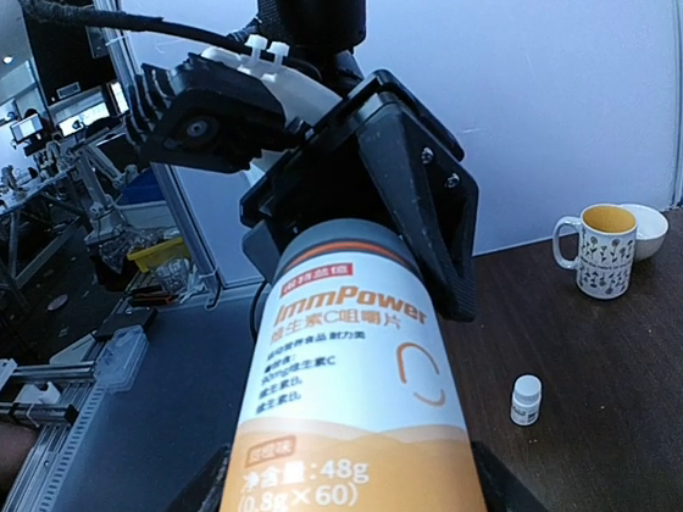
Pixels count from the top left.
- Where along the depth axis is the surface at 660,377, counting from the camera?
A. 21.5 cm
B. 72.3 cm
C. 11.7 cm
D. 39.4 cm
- D.
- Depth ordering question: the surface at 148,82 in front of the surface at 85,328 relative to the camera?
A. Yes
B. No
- A.
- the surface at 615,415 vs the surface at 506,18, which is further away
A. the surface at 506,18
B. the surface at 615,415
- A.
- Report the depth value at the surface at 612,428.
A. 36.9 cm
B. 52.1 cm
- A.
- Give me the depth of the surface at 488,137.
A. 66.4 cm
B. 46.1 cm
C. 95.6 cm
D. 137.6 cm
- A.
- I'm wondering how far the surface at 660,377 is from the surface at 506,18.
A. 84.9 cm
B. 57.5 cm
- B.
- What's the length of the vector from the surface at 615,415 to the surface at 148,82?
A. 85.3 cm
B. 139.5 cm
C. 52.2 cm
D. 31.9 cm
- C.
